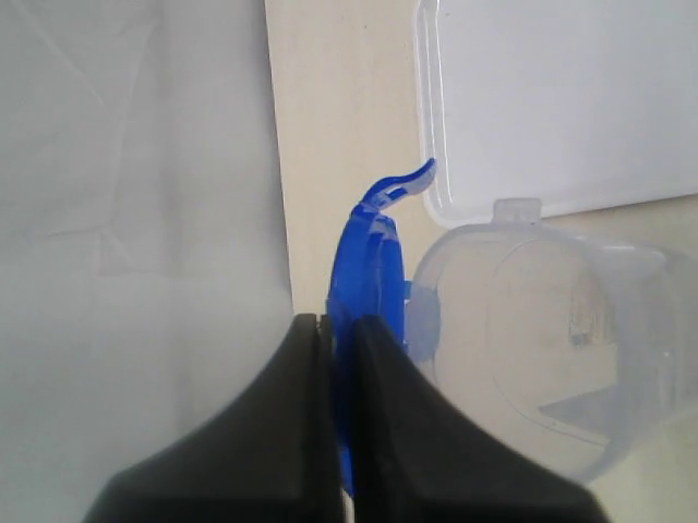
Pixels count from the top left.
Input: quick check: the surface at column 642, row 323 or the surface at column 111, row 235 closer to cam?
Output: the surface at column 642, row 323
Input: Find the distance between the surface at column 449, row 414 and the surface at column 693, row 256. Roughly is fine.
Output: around 246 millimetres
Input: the depth at the surface at column 215, row 337? Roughly is fine.
Output: around 507 millimetres
Input: Please compute the straight-line distance between the surface at column 215, row 337 and the surface at column 642, row 323. Roughly is fine.
Output: around 361 millimetres
Input: Please tell me the depth of the surface at column 693, row 256 as seen from the camera. Roughly is fine.
Output: around 267 millimetres
Input: Depth reading at the surface at column 27, row 236? Roughly is fine.
Output: around 431 millimetres
Input: Which of the surface at column 192, row 48 and the surface at column 449, row 414 is the camera farther from?
Output: the surface at column 192, row 48
Input: I want to know how far the surface at column 192, row 48 is from the surface at column 27, row 236. Roughly is fine.
Output: around 251 millimetres
